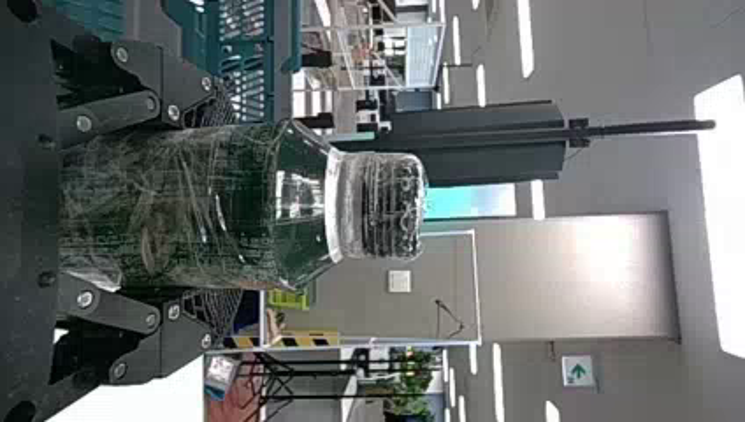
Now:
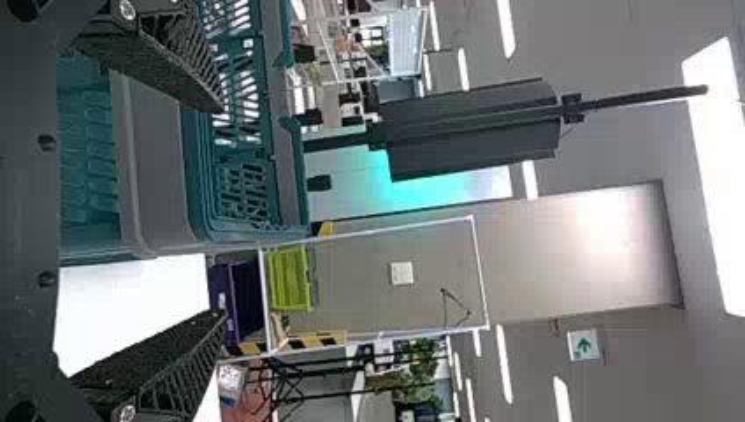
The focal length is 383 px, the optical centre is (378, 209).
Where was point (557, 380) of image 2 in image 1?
[549, 405]
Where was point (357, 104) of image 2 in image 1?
[374, 112]
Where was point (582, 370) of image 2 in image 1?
[575, 396]
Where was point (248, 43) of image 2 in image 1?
[259, 47]
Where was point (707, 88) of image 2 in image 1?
[714, 124]
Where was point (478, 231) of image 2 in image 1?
[478, 246]
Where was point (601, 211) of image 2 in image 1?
[604, 237]
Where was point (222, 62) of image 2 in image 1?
[235, 62]
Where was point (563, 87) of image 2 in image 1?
[577, 110]
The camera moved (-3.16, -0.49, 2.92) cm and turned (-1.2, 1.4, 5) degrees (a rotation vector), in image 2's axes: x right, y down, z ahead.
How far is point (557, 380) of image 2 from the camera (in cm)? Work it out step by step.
Same point in image 1: (549, 405)
Lens distortion: small
With the camera's turn undone = (549, 405) rotated by (1.2, -1.4, -5) degrees = (552, 378)
Parallax in x = 552 - 557 = -5 px, too small to triangulate
Depth: about 350.5 cm
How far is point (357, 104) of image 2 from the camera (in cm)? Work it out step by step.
Same point in image 1: (374, 112)
Lens distortion: small
With the camera's turn undone = (374, 112) rotated by (1.2, -1.4, -5) degrees = (356, 104)
Parallax in x = 356 - 357 = -1 px, too small to triangulate
Depth: about 839.7 cm
